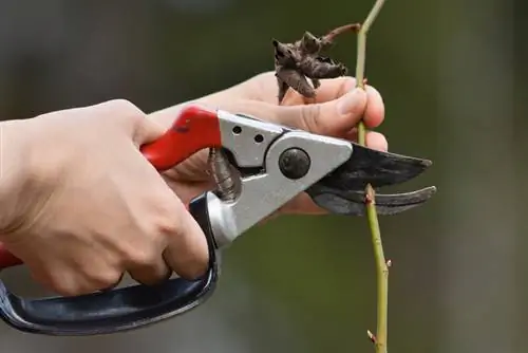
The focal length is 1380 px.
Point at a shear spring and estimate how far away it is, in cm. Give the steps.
Position in the image: (224, 175)
Edge pixels: (213, 148), (233, 200)
Size in the image = √((233 - 213)² + (200 - 148)²) = 56 px
Real size ≈ 2.5 cm
Depth = focal length × real size / size in the image = 1380 × 2.5 / 56 = 61.6 cm
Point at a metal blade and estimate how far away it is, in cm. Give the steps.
Position in the image: (358, 201)
Edge pixels: (310, 197), (430, 198)
Size in the image = √((430 - 310)² + (198 - 197)²) = 120 px
Real size ≈ 5.4 cm
Depth = focal length × real size / size in the image = 1380 × 5.4 / 120 = 62.1 cm
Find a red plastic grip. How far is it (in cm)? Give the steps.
Position in the image: (185, 137)
Edge pixels: (149, 161), (218, 116)
Size in the image = √((218 - 149)² + (161 - 116)²) = 82 px
Real size ≈ 3.6 cm
Depth = focal length × real size / size in the image = 1380 × 3.6 / 82 = 60.6 cm
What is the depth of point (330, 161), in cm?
61.0
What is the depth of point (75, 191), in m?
0.579
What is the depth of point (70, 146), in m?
0.581
